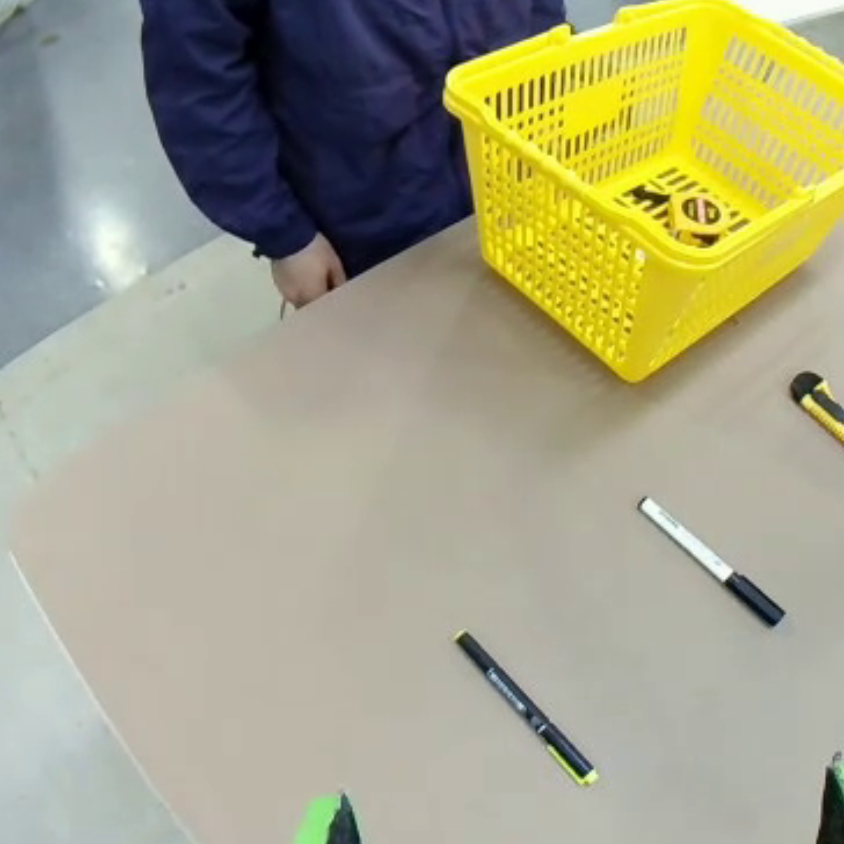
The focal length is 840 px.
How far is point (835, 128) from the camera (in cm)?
68.1
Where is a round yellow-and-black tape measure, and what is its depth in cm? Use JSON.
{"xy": [685, 205], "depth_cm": 77.5}
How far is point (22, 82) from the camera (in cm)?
217.3
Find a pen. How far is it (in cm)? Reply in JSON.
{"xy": [525, 706], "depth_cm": 54.6}
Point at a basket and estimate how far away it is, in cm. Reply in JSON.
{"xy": [817, 140], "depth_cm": 70.1}
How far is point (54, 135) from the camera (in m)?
2.045
